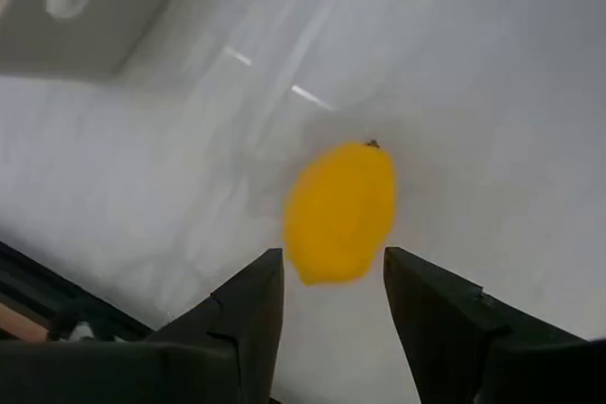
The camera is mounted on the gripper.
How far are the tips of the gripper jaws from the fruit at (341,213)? 2.1 inches, roughly.
